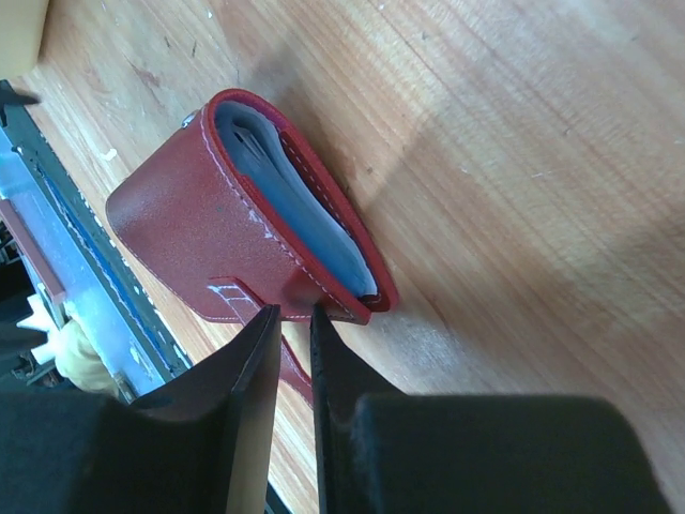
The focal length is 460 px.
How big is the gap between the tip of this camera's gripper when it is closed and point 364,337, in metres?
0.03

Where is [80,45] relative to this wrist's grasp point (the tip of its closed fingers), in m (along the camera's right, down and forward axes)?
(-0.115, -0.125, 0.072)

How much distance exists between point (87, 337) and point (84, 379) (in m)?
0.16

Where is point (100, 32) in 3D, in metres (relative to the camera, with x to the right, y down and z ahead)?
(-0.108, -0.100, 0.197)

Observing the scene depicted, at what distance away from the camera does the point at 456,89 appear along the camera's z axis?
9.0 centimetres

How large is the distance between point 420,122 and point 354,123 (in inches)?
0.76

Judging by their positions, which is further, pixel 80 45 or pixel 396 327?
pixel 80 45

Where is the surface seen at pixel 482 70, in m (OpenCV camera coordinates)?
(0.025, -0.034, 0.085)

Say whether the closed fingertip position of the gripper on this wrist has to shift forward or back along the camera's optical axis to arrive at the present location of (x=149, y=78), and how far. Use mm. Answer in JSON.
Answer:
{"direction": "forward", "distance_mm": 33}

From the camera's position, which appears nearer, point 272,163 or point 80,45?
point 272,163

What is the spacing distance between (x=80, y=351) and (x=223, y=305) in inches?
34.34

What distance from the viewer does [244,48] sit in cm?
13.0

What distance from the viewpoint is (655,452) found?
0.10 meters

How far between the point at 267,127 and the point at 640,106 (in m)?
0.08

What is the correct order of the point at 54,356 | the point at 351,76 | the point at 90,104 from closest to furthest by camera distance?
the point at 351,76 < the point at 90,104 < the point at 54,356

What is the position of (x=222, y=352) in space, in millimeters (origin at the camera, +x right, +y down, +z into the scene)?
(-27, 21, 100)

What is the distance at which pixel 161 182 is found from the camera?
0.13 m

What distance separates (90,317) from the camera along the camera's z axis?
0.64m

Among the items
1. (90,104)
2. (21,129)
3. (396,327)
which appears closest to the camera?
(396,327)

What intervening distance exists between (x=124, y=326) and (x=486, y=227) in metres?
0.45

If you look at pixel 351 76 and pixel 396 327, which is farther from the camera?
pixel 396 327

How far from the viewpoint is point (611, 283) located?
8.6 centimetres

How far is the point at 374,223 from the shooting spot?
0.12 meters

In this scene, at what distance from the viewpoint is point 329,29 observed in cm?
10.5

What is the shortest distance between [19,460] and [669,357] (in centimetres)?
9.6

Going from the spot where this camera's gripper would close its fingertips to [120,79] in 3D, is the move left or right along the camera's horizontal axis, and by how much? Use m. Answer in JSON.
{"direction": "left", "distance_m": 0.086}

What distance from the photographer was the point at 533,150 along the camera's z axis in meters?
0.09
